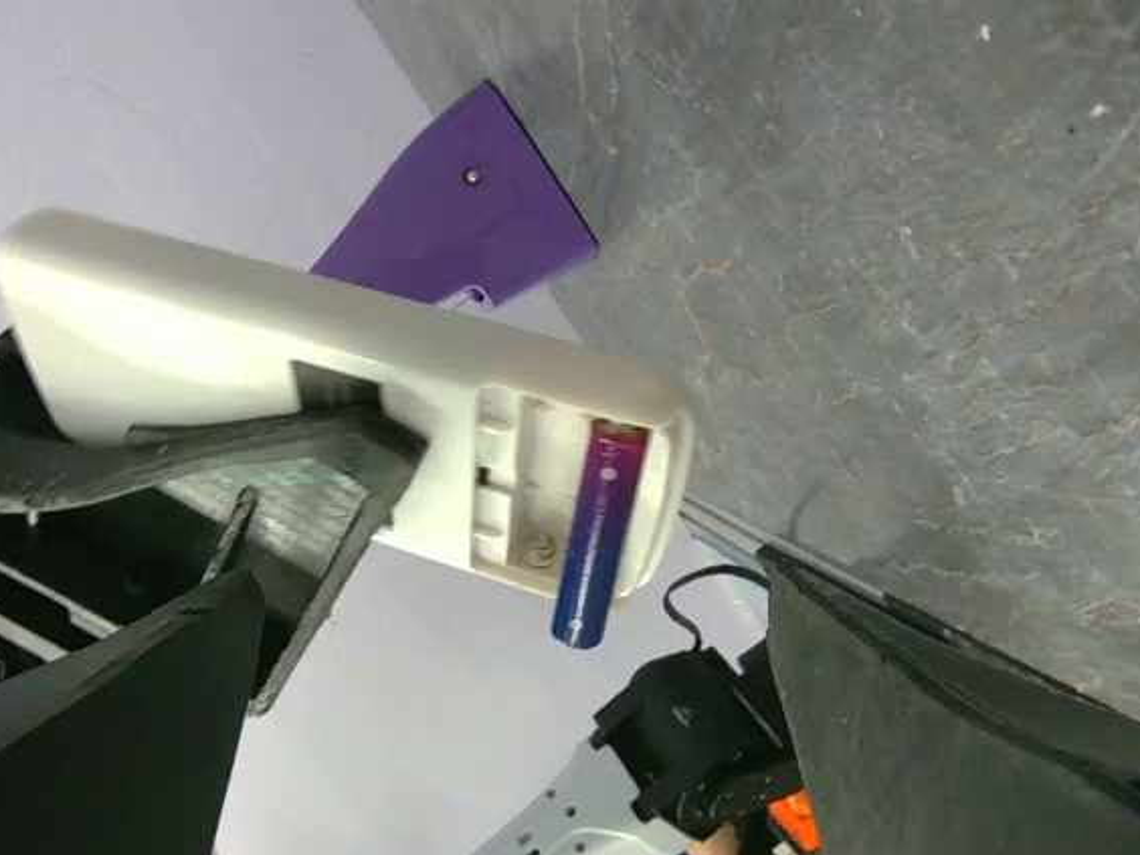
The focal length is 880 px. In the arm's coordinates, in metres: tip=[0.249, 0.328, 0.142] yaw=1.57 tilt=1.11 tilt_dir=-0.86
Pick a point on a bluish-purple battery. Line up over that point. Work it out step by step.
Bluish-purple battery: pixel (595, 530)
Going straight down, the gripper lands at: (621, 514)
Offset right in the picture ≈ 0.000 m
Offset up in the picture ≈ -0.003 m
Picture right, in the arm's axes = (cos(yaw), sin(yaw)) = (cos(1.57), sin(1.57)) = (0.001, 1.000)
Picture up, in the arm's axes = (-sin(yaw), cos(yaw)) = (-1.000, 0.001)
Move = offset right · picture right + offset up · picture up = 0.000 · (0.001, 1.000) + (-0.003) · (-1.000, 0.001) = (0.003, 0.000) m
Goal = tip + move = (0.249, 0.328) + (0.003, 0.000) = (0.252, 0.328) m
Distance to move = √(0.003² + 0.000²) = 0.003 m
Lined up to begin with (within 0.02 m)? 0.003 < 0.02, so yes
